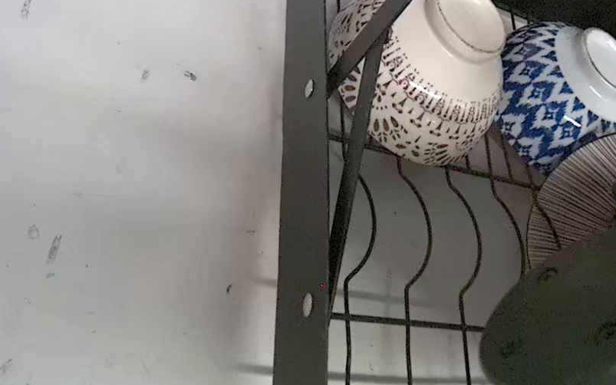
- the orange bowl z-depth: not found
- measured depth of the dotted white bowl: 10.5in
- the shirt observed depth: shirt not found
